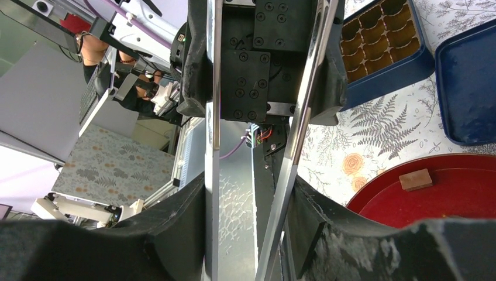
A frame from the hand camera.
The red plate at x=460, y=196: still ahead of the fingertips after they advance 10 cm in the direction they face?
no
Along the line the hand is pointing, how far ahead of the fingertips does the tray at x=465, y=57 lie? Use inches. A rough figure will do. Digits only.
10
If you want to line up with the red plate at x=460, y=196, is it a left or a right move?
right
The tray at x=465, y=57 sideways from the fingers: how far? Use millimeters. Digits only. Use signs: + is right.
+321
